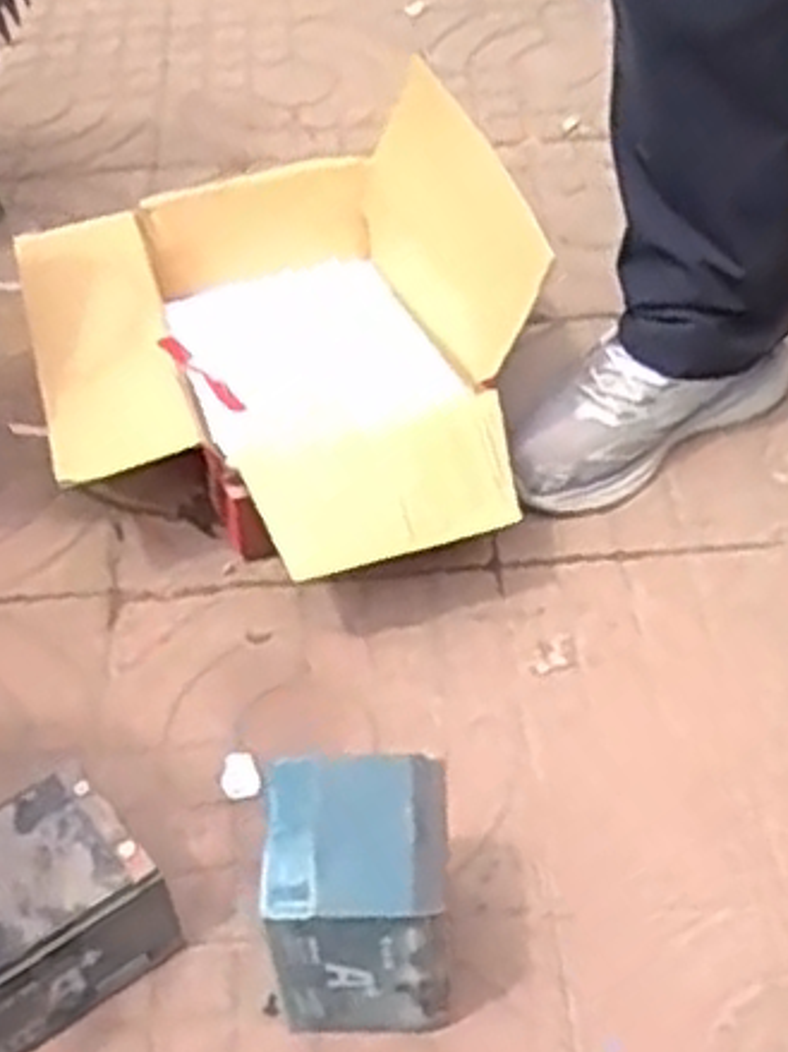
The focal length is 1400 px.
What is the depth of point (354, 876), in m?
0.76
